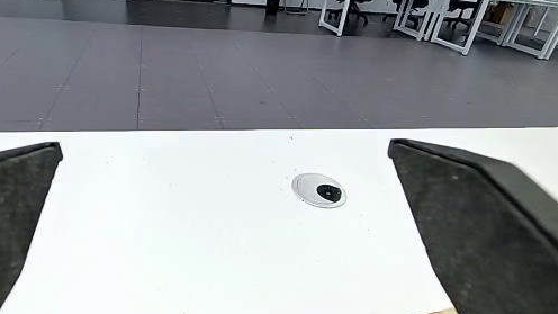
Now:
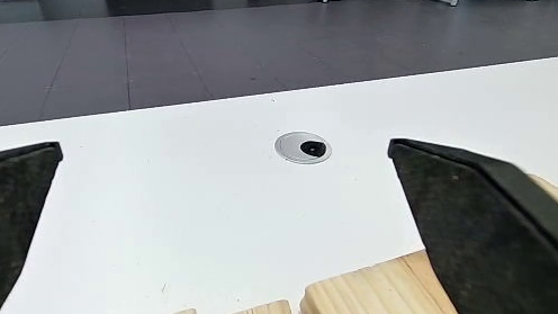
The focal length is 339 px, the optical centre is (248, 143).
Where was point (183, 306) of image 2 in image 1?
out of view
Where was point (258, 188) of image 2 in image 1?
[275, 226]
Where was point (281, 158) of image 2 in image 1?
[298, 198]
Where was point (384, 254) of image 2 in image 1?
[393, 310]
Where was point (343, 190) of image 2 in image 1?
[356, 239]
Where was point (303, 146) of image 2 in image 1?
[319, 189]
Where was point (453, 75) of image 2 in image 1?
[464, 132]
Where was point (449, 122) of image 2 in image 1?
hidden
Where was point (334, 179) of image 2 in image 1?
[348, 226]
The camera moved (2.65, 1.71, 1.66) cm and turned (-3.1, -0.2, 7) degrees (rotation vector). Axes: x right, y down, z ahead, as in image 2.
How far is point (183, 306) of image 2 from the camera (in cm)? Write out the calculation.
In image 1: out of view, so can't triangulate
Estimated depth ~ 21.4 cm
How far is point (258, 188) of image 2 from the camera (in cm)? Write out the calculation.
In image 1: (275, 226)
Lens distortion: small
Corrected for the turn = (275, 226) rotated by (3.1, 0.2, -7) degrees = (285, 203)
Disparity in x = 285 - 258 = 27 px
Pixels from centre = 285 - 248 = 37 px
Depth = (focal length * move right - pixels from centre * move ahead) / disparity = (339 * 2.65 - 37 * 1.66) / 27 = (898.35 - 61.42) / 27 = 836.93 / 27 = 31.0 cm
